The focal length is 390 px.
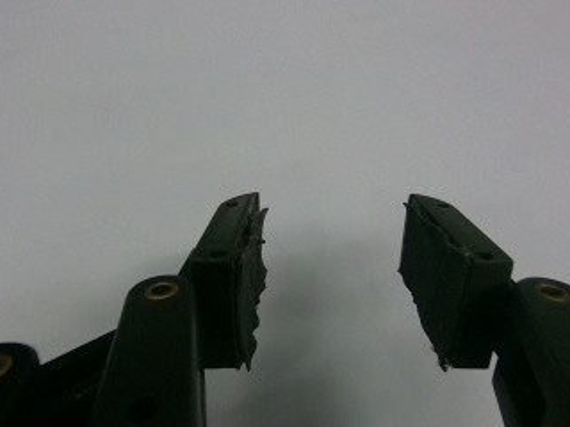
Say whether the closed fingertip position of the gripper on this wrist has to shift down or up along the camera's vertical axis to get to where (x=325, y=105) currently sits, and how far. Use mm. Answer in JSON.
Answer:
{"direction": "up", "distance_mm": 64}

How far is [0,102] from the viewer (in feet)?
0.67

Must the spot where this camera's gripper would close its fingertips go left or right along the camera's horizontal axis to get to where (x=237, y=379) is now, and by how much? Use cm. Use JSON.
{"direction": "left", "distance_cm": 2.9}

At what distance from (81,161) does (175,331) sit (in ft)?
0.49

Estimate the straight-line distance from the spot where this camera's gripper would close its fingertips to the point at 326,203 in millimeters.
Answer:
57

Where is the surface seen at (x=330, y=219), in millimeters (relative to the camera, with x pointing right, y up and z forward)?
(20, -3, 164)

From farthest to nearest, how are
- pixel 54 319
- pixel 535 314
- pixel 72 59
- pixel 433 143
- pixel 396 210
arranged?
1. pixel 72 59
2. pixel 433 143
3. pixel 396 210
4. pixel 54 319
5. pixel 535 314

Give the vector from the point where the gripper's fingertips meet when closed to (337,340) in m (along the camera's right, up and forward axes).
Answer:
(0.005, -0.038, 0.023)

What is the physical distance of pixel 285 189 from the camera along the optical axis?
173 mm

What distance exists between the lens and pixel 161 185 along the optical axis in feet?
0.57

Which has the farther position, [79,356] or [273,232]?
[273,232]

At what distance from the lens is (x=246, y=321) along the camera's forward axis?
0.08 meters

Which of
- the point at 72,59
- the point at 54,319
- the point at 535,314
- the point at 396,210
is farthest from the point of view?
the point at 72,59

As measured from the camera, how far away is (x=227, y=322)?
78mm

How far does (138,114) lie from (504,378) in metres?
0.19

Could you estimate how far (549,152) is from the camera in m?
0.19

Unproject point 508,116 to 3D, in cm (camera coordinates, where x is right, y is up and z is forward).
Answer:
(11.9, 5.2, 20.1)

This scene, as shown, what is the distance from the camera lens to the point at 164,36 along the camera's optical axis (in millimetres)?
236

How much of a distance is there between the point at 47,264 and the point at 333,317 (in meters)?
0.11

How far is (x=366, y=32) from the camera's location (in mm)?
242

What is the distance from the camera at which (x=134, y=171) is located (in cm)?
17.8

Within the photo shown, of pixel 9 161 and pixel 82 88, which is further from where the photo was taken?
pixel 82 88

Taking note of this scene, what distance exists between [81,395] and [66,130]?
16.5 cm

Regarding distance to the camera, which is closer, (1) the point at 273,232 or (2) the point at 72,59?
(1) the point at 273,232

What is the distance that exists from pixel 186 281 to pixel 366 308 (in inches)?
3.45

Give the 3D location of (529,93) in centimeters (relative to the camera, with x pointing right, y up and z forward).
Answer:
(13.8, 6.8, 21.1)
